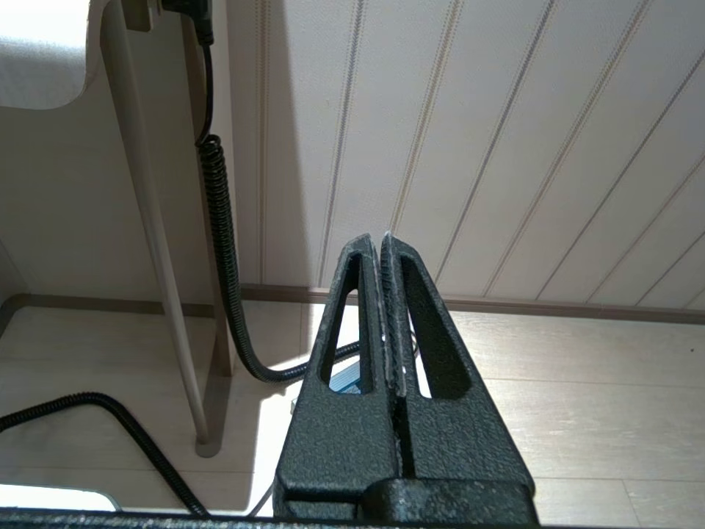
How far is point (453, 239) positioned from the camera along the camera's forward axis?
956 millimetres

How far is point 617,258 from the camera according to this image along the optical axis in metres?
1.024

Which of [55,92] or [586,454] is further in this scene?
[586,454]

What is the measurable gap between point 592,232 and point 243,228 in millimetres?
692

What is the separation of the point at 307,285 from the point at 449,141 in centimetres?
45.2

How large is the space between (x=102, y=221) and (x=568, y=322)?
0.994 meters

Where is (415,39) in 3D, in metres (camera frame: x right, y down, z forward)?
(0.084, -0.305, 0.640)

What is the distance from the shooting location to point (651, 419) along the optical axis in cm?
96.6

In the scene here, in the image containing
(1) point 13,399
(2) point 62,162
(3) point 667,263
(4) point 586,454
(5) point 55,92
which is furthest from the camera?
(3) point 667,263

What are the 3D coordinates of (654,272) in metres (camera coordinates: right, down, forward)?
(0.672, 0.017, 1.066)

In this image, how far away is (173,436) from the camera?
0.812 metres

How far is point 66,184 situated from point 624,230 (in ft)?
3.374

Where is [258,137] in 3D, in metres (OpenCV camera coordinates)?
(-0.149, -0.201, 0.743)

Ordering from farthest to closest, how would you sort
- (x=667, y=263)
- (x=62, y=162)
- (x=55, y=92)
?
(x=667, y=263)
(x=62, y=162)
(x=55, y=92)

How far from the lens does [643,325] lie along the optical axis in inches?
43.75

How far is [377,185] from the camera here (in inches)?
33.03

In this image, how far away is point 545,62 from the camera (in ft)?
2.216

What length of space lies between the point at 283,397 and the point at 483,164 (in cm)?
55.4

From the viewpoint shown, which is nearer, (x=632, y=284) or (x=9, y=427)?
(x=9, y=427)

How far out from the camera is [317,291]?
3.433 ft

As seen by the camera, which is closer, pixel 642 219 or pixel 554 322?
pixel 642 219

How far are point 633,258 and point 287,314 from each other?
0.750 metres

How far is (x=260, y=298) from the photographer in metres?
1.015
